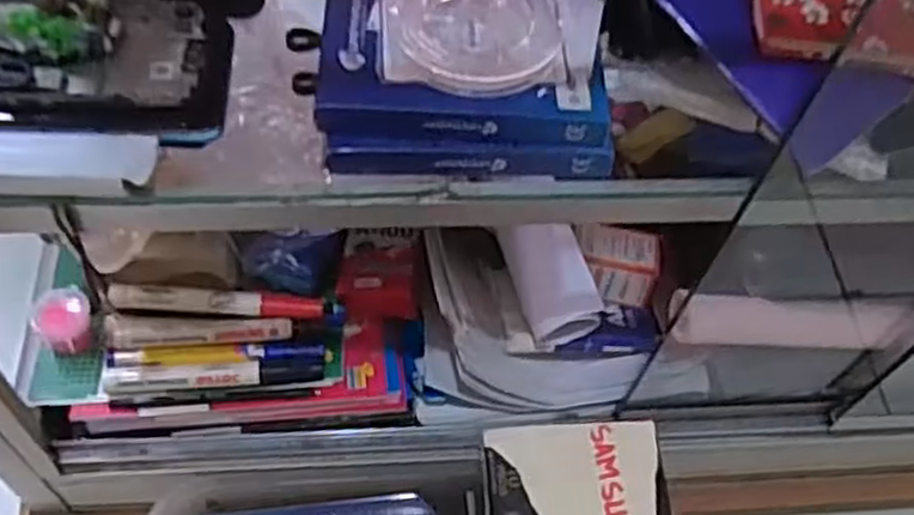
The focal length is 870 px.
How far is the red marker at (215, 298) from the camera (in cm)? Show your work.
Edge pixels: (106, 295), (326, 307)
Actual size parallel to the image plane ≈ 15.3 cm
Size in the image = sqrt((326 - 106)^2 + (307 - 295)^2) = 220 px
Distance from the camera = focal length * actual size / size in the image = 870 * 15.3 / 220 = 60.5 cm
